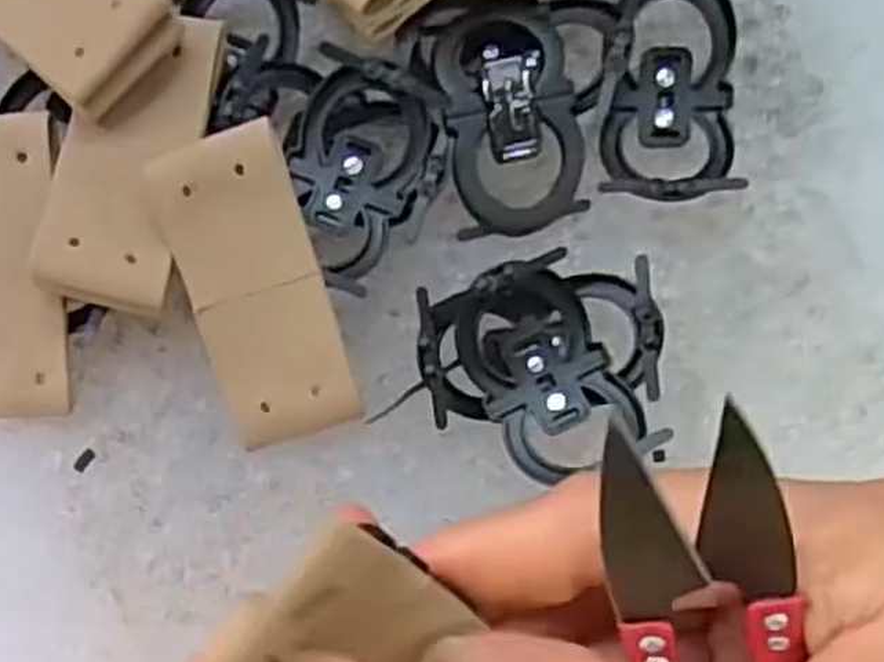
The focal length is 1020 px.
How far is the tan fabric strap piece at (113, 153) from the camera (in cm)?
20.7
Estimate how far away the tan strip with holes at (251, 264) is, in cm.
20.5
